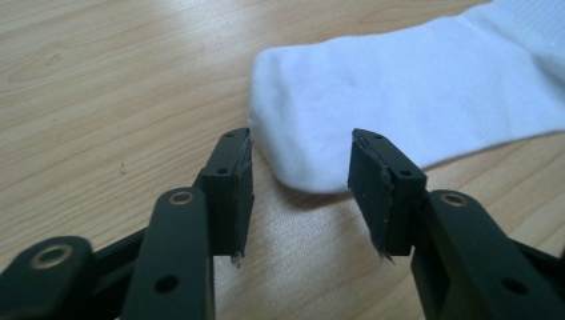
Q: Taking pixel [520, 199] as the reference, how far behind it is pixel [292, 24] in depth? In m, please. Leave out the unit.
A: 0.054
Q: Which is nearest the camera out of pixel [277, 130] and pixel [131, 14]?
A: pixel [277, 130]
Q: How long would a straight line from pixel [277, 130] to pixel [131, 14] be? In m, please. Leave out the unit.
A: 0.130
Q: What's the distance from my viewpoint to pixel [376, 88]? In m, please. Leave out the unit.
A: 0.144
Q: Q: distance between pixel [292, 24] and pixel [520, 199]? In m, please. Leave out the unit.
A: 0.142
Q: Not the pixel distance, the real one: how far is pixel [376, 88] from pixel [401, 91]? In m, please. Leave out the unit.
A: 0.012
